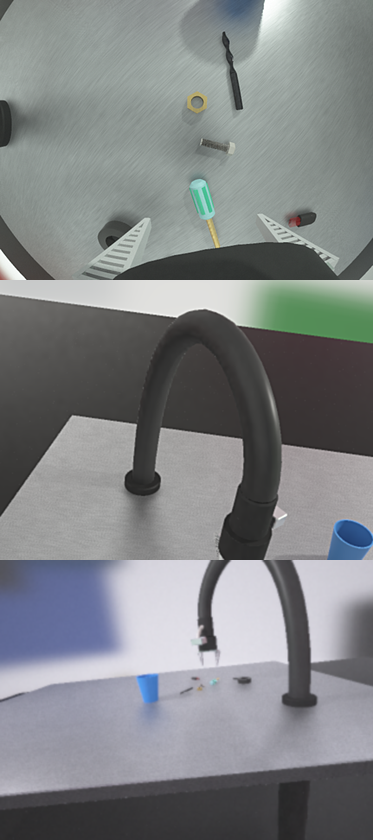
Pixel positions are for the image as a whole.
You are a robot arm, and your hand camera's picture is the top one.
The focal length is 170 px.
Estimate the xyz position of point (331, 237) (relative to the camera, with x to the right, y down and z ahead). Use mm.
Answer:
(266, 179, 192)

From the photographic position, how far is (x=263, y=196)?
0.184m

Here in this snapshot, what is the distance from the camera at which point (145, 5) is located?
0.159 m

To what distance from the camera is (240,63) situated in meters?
0.165

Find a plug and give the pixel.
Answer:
(302, 220)

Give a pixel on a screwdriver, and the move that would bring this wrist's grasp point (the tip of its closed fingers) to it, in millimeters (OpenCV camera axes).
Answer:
(204, 205), offset (7, 16, 69)

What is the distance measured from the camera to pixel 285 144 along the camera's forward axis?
17.5 cm

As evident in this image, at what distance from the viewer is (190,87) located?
17.1cm

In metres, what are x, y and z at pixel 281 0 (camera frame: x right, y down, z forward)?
(0.129, -0.190, 0.149)

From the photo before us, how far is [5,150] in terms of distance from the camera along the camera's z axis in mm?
193

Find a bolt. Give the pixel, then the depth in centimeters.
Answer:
(220, 146), 16.9 centimeters

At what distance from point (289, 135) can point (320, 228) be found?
0.594 feet

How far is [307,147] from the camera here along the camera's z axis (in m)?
0.174

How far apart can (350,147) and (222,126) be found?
0.213m

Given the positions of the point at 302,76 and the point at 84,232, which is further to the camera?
the point at 84,232

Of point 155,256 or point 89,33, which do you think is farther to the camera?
point 155,256

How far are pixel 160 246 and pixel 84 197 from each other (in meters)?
0.123

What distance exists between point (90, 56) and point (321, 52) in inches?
11.95

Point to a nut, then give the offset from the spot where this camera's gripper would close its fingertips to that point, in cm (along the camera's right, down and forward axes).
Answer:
[202,97], offset (0.3, -9.5, 6.3)

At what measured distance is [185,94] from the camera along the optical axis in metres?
0.172
